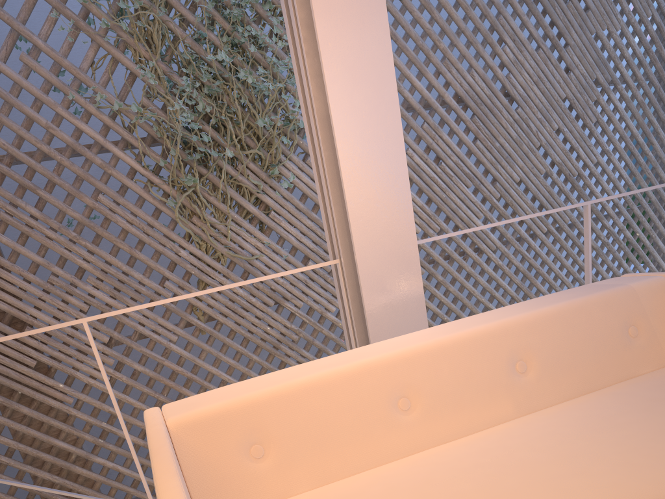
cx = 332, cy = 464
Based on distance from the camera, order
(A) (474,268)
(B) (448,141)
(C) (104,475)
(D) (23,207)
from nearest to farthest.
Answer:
(D) (23,207)
(C) (104,475)
(B) (448,141)
(A) (474,268)

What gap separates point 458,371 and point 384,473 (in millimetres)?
223

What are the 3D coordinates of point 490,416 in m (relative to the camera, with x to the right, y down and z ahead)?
(0.26, -0.08, 0.87)

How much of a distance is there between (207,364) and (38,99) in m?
1.20

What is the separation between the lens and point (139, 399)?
8.43ft

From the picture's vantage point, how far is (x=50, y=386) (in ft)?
7.90

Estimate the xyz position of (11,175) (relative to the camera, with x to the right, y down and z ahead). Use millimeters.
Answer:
(-1249, -1124, 2078)

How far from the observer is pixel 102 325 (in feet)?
7.74

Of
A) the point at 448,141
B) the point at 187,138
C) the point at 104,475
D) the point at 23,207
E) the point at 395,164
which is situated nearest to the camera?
the point at 395,164

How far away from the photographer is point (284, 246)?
3955mm

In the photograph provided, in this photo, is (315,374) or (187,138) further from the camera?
(187,138)

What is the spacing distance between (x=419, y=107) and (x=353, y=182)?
2126mm

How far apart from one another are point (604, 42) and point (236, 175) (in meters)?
2.47

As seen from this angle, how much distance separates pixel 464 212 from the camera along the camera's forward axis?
304 cm

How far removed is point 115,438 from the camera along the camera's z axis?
3941 mm

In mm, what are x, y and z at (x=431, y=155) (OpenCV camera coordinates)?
(766, -2389, 4135)

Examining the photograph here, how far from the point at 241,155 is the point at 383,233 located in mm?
1614

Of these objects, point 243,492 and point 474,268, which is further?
point 474,268

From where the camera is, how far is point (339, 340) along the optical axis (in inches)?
114

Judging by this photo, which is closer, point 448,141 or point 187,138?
point 187,138

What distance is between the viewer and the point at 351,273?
1.22 metres

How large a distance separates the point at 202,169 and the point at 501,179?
174cm

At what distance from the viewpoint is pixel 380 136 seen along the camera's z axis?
3.54 ft
